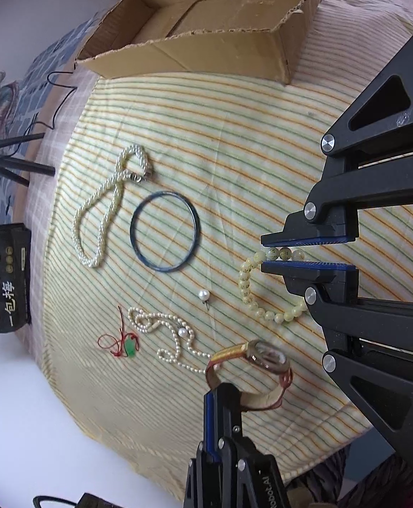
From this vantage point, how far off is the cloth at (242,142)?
Estimated at 15.0 cm.
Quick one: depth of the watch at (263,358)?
The depth is 12.2 cm.
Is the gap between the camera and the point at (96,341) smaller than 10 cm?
no
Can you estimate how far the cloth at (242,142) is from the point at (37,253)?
38.1 cm or so.
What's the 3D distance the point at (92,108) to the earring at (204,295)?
About 28.7 cm, straight-line.
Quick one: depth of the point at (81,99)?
Somewhere near 24.3 cm.
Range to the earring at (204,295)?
Around 16.7 cm.
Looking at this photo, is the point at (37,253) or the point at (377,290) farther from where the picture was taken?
The point at (37,253) is further.
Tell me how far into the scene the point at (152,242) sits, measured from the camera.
I'd say 19.0 cm.
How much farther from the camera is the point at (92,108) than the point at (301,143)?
Just about 9.1 cm.
